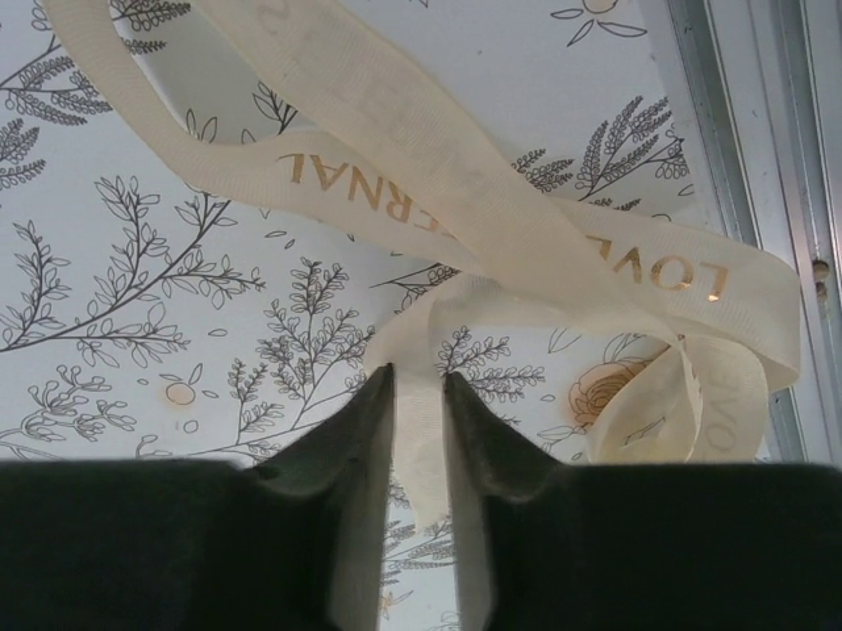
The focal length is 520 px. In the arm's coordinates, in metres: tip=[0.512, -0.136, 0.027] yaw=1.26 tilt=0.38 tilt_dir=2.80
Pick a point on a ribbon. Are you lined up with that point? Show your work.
Ribbon: pixel (545, 262)
Spot straight below the gripper: (417, 366)
Error right in the picture ≈ 0.032 m
Error up in the picture ≈ 0.038 m
Picture right, in the arm's axes = (cos(yaw), sin(yaw)) = (cos(1.26), sin(1.26)) = (0.306, 0.952)
Picture up, in the arm's axes = (-sin(yaw), cos(yaw)) = (-0.952, 0.306)
Move = error right · picture right + error up · picture up = 0.032 · (0.306, 0.952) + 0.038 · (-0.952, 0.306) = (-0.026, 0.042) m
Target = tip + move = (0.512, -0.136) + (-0.026, 0.042) = (0.486, -0.094) m
Distance to move = √((-0.026)² + 0.042²) = 0.049 m
Lined up (within 0.02 m)? 0.049 ≥ 0.02, so no
